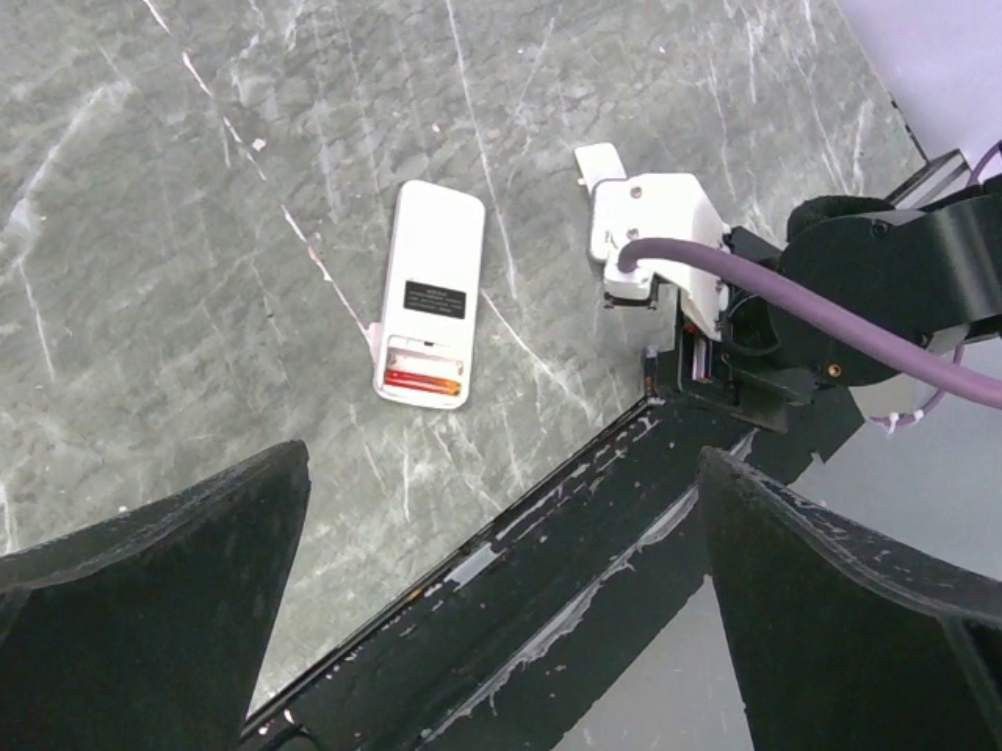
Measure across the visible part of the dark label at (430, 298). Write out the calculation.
Real size ≈ 3.6 cm
Opposite edges: (404, 293), (465, 305)
Size in the image = √((465 - 404)² + (305 - 293)²) = 62 px
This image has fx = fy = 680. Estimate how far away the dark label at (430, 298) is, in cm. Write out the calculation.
Distance from the camera = focal length × real size / size in the image = 680 × 3.6 / 62 = 39.5 cm
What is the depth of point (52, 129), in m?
0.336
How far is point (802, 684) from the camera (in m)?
0.093
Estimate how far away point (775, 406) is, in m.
0.366
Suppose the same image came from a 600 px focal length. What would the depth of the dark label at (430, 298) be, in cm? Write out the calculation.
Distance from the camera = focal length × real size / size in the image = 600 × 3.6 / 62 = 34.8 cm
